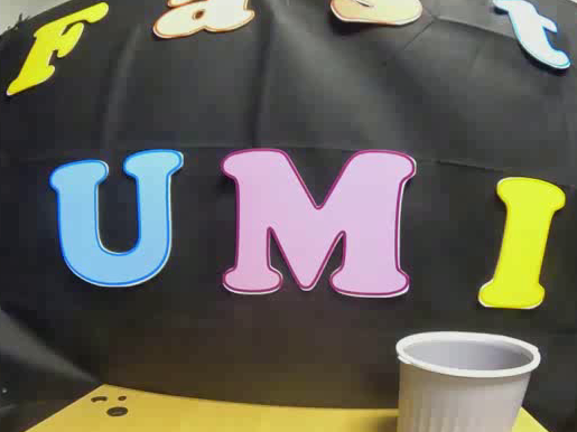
Query: Checking: how far is the spot at pixel (410, 388) from my camera right now (cm)? Just the number.
Result: 43.5
Query: What's the distance to the spot at pixel (474, 207) from the camera position (cm)? Just the number.
Result: 72.8
Query: How far away from the viewer does the spot at pixel (231, 214) sit (cm)? Just the number.
Result: 79.2
Query: The spot at pixel (89, 227) — depth (cm)? Just the number.
Result: 81.1
Query: How far is the spot at pixel (426, 335) from where the picture was taken (cm)? Just the number.
Result: 61.1
Query: Find the depth of the spot at pixel (412, 302). Measure in cm. Just the number.
Result: 73.2
Query: So how far away from us is the spot at pixel (56, 347) in this picture (cm)? Just the number.
Result: 83.0
